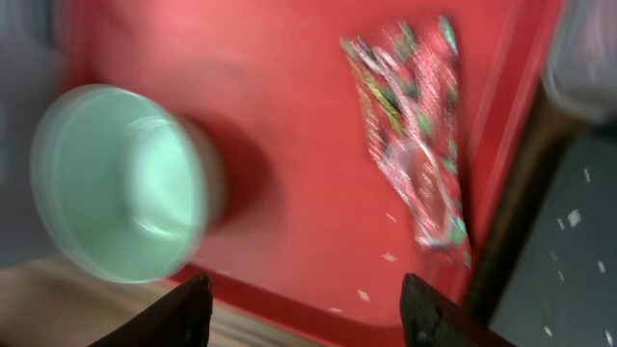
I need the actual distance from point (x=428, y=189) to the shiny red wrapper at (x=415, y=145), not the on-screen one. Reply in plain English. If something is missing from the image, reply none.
About 1.1 inches, straight-line.
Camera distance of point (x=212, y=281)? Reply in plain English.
Somewhere near 8.9 inches.
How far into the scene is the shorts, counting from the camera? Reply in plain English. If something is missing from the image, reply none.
none
